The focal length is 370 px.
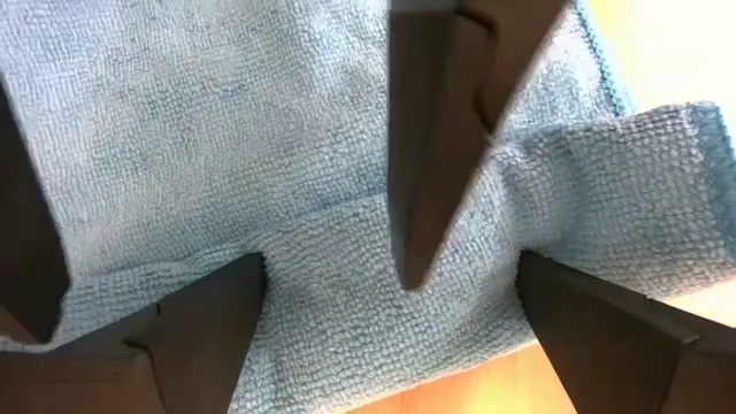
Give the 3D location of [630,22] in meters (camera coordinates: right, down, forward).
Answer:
(0.090, -0.064, 0.126)

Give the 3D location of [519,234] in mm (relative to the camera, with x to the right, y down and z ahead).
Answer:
(42, 7, 104)

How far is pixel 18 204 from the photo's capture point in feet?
0.234

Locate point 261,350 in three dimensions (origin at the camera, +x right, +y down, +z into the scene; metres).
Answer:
(-0.029, 0.039, 0.101)

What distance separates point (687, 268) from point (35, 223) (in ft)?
0.486

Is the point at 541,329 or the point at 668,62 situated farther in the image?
the point at 668,62

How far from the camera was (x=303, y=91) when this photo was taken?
4.69 inches

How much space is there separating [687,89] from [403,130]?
121 millimetres

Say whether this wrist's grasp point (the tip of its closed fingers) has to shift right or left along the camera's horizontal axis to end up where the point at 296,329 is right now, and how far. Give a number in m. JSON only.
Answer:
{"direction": "left", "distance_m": 0.030}

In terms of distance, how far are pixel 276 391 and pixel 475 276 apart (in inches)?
2.39

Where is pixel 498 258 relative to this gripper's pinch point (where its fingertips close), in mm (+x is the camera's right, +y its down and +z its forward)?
(25, -5, -7)

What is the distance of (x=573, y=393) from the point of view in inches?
3.35

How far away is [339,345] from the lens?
0.098 metres

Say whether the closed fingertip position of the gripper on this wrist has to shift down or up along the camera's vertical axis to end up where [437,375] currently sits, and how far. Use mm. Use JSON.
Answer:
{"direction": "down", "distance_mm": 27}

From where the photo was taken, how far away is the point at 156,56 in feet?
0.404

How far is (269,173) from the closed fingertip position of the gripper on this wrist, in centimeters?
5.0

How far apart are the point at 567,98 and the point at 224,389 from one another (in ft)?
0.414

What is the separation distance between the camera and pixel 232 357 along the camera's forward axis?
84 millimetres

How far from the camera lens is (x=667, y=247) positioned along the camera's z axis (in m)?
0.092

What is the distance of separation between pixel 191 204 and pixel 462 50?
9.7 centimetres

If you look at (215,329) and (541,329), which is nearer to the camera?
(215,329)

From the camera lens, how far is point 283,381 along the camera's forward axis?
9.8 centimetres

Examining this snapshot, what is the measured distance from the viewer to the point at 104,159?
4.58 inches

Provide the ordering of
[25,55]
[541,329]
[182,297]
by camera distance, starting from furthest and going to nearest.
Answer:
[25,55]
[541,329]
[182,297]

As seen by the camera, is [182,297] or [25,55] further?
[25,55]

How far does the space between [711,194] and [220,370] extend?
0.119 metres

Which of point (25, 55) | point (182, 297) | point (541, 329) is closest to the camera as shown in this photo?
point (182, 297)
